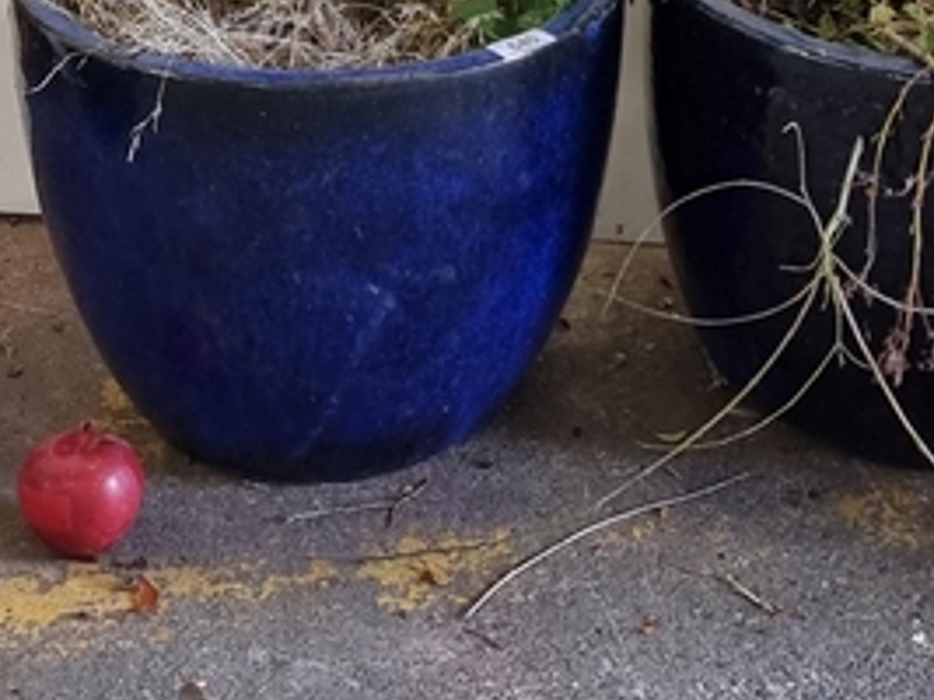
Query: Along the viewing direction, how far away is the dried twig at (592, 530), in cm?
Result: About 185.6 cm.
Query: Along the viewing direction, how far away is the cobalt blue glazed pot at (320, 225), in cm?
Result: About 175.0 cm.
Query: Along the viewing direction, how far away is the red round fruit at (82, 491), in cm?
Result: About 178.0 cm.
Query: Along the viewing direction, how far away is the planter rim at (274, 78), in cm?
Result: About 172.3 cm.
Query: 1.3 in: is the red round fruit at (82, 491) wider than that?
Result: Yes.
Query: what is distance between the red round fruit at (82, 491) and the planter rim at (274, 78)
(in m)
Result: About 0.280 m.
